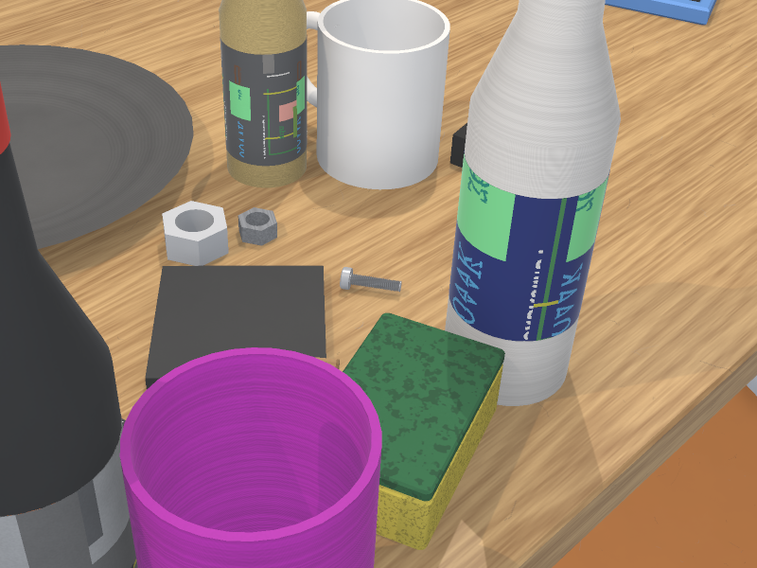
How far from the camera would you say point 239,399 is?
0.354 metres

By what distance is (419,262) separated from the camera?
57.1 cm

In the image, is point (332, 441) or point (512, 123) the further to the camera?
point (512, 123)

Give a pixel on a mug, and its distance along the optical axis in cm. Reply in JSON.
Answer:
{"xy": [379, 90], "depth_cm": 58.2}

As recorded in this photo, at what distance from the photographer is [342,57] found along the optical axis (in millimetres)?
578

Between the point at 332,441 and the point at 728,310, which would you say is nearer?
the point at 332,441

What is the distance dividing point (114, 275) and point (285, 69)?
143 millimetres

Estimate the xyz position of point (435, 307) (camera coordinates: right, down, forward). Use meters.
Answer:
(0.029, 0.012, 0.543)

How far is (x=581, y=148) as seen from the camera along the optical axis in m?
0.406

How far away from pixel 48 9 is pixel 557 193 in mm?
512

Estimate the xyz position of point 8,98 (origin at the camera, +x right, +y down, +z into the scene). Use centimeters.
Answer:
(-23.3, -11.7, 67.4)

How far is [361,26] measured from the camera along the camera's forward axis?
2.073ft

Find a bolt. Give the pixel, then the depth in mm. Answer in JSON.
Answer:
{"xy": [366, 281], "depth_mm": 545}

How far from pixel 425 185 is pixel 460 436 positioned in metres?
0.236

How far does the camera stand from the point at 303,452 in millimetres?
368

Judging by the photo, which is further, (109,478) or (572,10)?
(572,10)

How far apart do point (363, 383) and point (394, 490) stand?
53mm

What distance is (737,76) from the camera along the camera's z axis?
2.467 feet

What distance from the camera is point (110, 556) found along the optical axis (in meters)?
0.323
